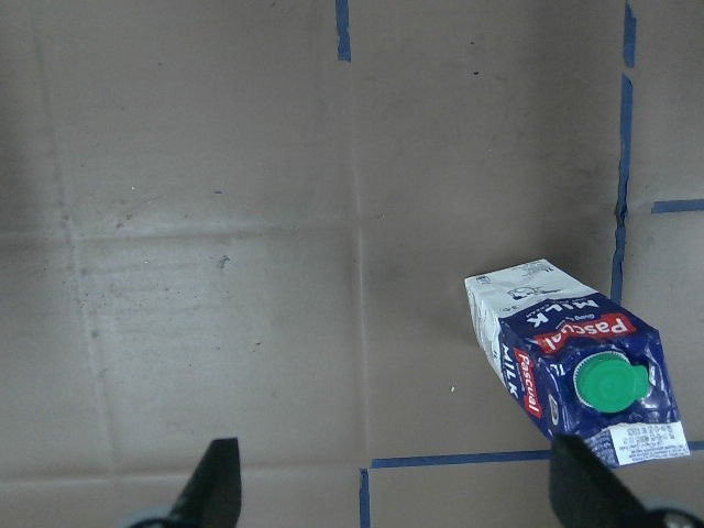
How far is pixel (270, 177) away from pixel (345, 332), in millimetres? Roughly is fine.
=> 156 mm
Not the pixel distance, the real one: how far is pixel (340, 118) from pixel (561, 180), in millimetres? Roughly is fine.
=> 200 mm
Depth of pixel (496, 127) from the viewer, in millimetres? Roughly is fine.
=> 437 mm
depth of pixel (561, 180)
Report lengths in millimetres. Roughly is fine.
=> 447 mm
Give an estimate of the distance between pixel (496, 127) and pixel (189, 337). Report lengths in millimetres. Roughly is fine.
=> 331 mm
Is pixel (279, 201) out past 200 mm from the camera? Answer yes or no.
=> Yes
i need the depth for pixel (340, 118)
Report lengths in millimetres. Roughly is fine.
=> 434 mm
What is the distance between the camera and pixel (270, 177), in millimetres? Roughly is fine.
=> 443 mm
